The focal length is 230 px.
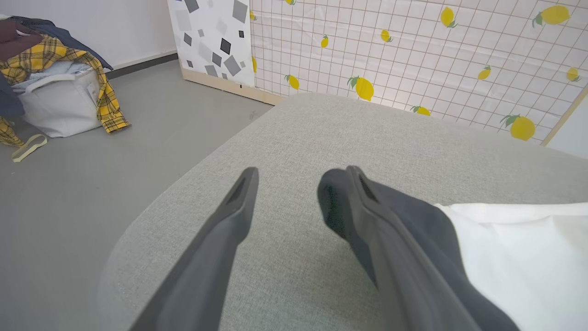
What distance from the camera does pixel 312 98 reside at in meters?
0.493

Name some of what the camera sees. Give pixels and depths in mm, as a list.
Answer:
- lemon-print grid panel (413, 55): 801 mm
- white bag (60, 105): 818 mm

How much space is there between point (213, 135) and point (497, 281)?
96.6 centimetres

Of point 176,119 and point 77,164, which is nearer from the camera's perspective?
point 77,164

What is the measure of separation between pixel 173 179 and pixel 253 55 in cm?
68.2

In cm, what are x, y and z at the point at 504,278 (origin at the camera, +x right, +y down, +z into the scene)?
(17.8, 10.5, 18.0)

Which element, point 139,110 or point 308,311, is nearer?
point 308,311

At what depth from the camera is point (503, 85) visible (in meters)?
0.732

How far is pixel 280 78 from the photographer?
1079mm

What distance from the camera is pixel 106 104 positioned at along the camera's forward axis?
0.915 meters

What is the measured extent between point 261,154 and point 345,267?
18.9cm

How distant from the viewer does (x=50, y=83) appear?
2.504ft

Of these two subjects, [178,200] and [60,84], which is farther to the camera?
[60,84]

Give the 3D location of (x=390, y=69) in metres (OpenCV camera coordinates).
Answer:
(0.370, -0.334, 0.857)

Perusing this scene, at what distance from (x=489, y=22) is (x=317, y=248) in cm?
89.2

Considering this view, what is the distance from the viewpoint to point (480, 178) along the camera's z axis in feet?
0.937

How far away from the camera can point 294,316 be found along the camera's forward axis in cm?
17.5

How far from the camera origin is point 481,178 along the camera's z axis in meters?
0.286
